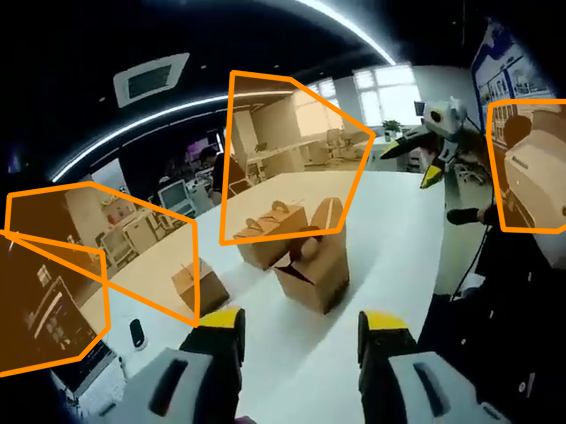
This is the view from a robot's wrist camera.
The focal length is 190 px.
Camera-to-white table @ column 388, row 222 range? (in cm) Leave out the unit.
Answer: 49.4
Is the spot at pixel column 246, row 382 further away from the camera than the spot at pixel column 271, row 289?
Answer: No.
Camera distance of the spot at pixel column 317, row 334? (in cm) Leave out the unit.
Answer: 26.9
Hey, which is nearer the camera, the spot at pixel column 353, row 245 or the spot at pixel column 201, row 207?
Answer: spot at pixel column 353, row 245
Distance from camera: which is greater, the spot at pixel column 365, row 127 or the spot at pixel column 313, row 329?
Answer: spot at pixel column 365, row 127
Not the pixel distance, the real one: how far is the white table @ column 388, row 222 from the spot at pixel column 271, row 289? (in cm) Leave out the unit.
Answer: 37.0
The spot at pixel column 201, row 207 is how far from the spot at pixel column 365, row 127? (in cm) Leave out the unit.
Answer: 414.3
